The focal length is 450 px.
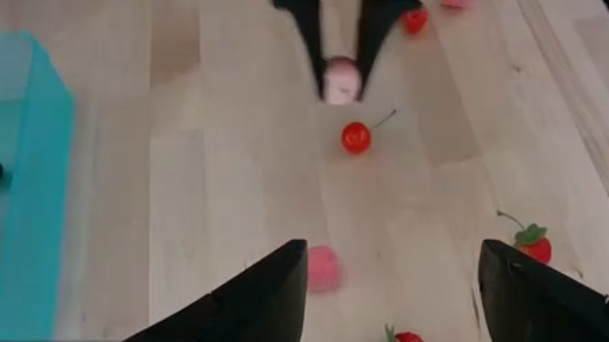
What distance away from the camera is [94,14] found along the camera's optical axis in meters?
0.49

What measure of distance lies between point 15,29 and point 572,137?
0.55 metres

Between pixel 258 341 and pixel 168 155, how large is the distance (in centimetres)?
35.0

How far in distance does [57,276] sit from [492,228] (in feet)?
1.12

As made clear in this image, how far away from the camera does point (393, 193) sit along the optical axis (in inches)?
14.35

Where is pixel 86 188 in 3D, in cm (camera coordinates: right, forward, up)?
(-18.1, 39.4, -1.5)

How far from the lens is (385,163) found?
37.8 centimetres

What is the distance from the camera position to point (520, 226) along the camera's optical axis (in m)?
0.34

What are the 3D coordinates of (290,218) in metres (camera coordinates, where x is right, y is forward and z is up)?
(-0.011, 0.364, -0.039)

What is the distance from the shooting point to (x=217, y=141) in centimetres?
40.4

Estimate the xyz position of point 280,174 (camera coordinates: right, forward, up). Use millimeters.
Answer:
(-19, 383, -3)

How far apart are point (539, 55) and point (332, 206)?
0.26 m

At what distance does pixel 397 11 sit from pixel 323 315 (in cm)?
21.6

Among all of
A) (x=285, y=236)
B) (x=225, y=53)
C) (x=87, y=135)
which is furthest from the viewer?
(x=225, y=53)

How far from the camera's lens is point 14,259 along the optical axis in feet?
1.02

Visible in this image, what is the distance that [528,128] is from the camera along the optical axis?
0.38 metres

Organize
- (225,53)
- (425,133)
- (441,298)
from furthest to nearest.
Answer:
(225,53) → (425,133) → (441,298)

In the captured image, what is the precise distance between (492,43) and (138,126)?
0.35 metres

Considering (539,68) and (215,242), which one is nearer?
(215,242)

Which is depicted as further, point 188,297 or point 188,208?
point 188,208

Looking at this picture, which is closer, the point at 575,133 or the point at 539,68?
the point at 575,133

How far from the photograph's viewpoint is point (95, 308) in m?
0.34

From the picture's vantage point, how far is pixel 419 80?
1.362 ft
